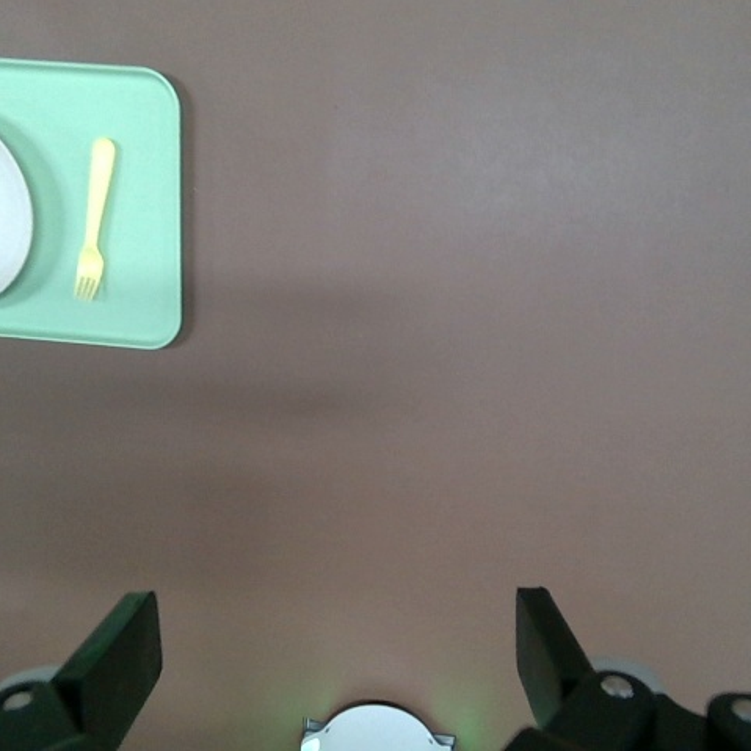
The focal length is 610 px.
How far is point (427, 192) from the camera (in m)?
0.573
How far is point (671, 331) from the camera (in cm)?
58.9
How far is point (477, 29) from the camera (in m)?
0.535
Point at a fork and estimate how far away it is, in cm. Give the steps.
Location: (104, 154)
Opposite edges: (86, 300), (106, 138)
Span in pixels = √((106 - 86)² + (300 - 138)²) = 163 px
Real span ≈ 16.0 cm
Depth = focal length · real span / span in pixels = 610 · 16.0 / 163 = 59.9 cm
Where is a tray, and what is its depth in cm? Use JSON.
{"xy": [49, 108], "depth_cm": 57.5}
